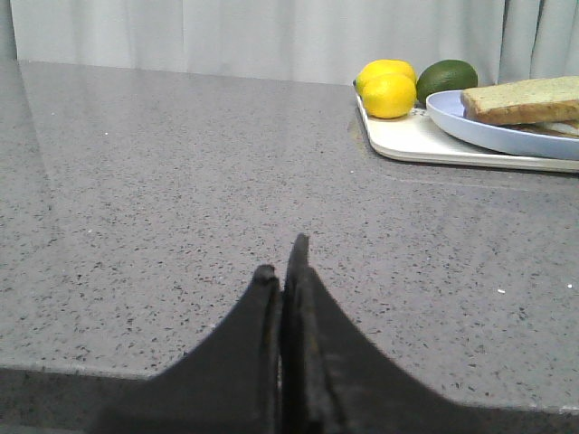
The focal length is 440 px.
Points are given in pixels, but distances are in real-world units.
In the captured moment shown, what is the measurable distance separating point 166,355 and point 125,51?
0.678m

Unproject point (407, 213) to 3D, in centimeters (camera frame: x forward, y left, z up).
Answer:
(33.5, -8.9, -1.3)

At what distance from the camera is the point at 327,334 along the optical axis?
0.272 ft

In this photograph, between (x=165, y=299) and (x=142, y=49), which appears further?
(x=142, y=49)

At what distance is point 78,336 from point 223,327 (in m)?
0.152

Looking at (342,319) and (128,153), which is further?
(128,153)

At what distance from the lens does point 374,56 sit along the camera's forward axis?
74.5cm

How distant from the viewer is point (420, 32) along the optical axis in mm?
725

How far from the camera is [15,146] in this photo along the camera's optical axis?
417mm

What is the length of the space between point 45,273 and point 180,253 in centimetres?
7.2

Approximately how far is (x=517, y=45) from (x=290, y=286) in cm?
74.9

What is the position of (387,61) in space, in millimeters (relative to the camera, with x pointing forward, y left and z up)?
(608, -133, 185)

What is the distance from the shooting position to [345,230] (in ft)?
1.008

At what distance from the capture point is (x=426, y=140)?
1.625 feet

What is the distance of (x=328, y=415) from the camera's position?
6.2 centimetres

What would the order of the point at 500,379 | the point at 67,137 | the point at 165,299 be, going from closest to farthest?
the point at 500,379, the point at 165,299, the point at 67,137

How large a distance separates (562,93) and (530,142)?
90mm

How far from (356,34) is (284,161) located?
15.96 inches

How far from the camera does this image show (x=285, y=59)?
75.2 centimetres

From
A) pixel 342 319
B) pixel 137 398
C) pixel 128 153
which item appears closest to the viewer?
pixel 137 398

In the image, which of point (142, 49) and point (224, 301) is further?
point (142, 49)

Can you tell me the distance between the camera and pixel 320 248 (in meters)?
0.284

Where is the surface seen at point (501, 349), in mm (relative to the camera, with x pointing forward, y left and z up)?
(213, -100, -73)
